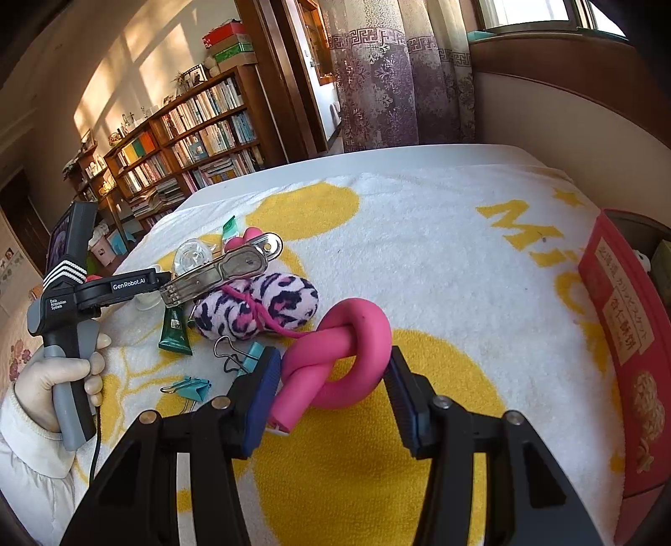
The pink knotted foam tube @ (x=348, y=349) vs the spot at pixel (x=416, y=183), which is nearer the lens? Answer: The pink knotted foam tube @ (x=348, y=349) is the nearer one.
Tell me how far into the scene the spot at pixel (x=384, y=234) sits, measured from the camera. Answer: Depth: 23.6 centimetres.
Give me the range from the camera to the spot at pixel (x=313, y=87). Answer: 222.9 centimetres.
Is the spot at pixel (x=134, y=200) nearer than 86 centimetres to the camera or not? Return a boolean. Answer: False
